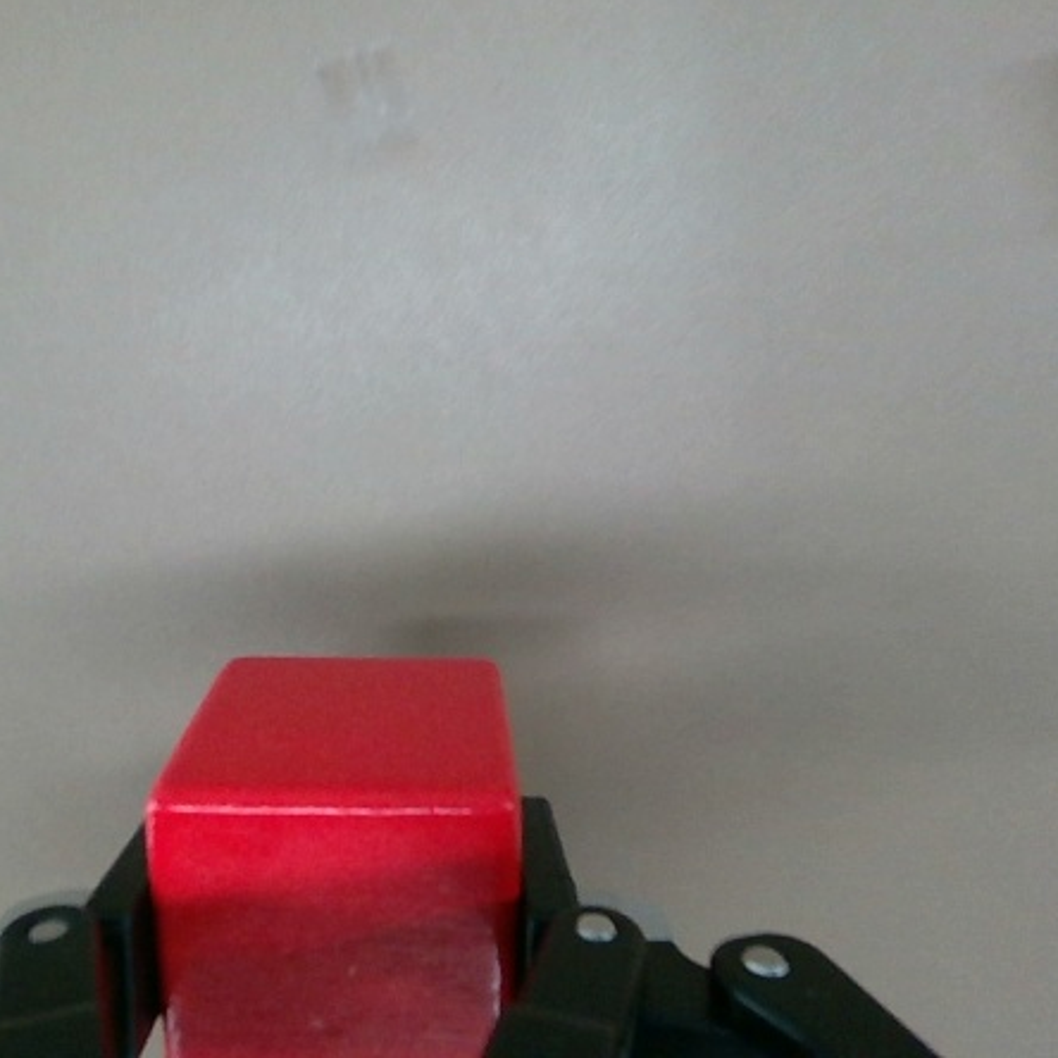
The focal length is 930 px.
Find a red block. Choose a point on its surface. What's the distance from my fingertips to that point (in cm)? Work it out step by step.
Where the fingertips would meet: pixel (350, 846), depth ≈ 16.4 cm
Red block: pixel (334, 808), depth ≈ 11.8 cm
Forward = object depth - fingertip depth = 11.8 - 16.4 = -4.6 cm
Right of the fingertips ≈ 0.1 cm
Down from the fingertips ≈ -2.2 cm
Total distance = √(forward² + right² + down²) = √((-4.6)² + 0.1² + (-2.2)²) = 5.1 cm
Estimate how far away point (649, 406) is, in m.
0.261
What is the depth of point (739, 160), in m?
0.254
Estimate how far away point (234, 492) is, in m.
0.267
